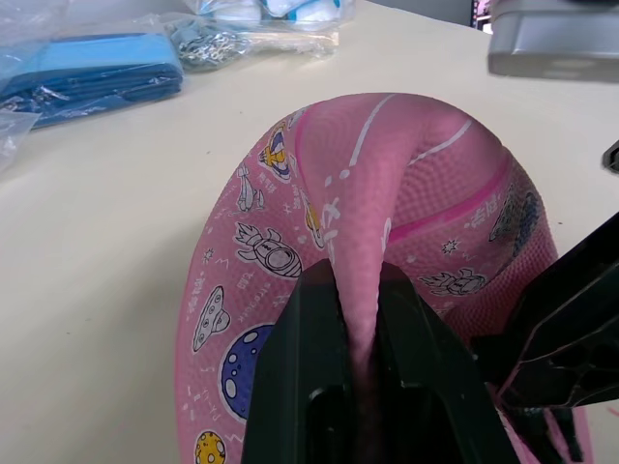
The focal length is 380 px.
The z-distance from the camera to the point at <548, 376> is 0.10 m.
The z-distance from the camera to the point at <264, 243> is 0.12 m.
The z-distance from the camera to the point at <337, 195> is 0.07 m.
